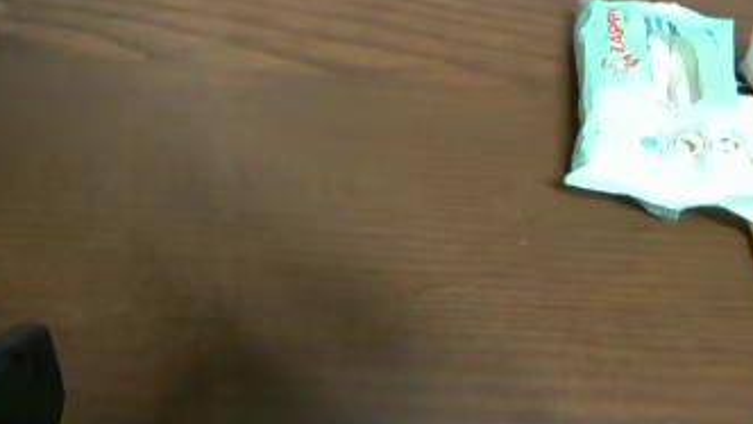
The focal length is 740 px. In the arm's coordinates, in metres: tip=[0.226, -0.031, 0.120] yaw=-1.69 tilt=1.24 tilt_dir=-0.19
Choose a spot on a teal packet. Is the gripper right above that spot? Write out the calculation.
Teal packet: pixel (667, 143)
Spot straight below the gripper: below the image
Offset right in the image ≈ 0.126 m
Offset up in the image ≈ 0.155 m
Image right, in the arm's axes = (cos(yaw), sin(yaw)) = (cos(-1.69), sin(-1.69)) = (-0.119, -0.993)
Image up, in the arm's axes = (-sin(yaw), cos(yaw)) = (0.993, -0.119)
Move = offset right · image right + offset up · image up = 0.126 · (-0.119, -0.993) + 0.155 · (0.993, -0.119) = (0.139, -0.144) m
Goal = tip + move = (0.226, -0.031) + (0.139, -0.144) = (0.365, -0.175) m
Length of the move = √(0.139² + (-0.144)²) = 0.200 m
Lined up (within 0.02 m)? 0.200 ≥ 0.02, so no
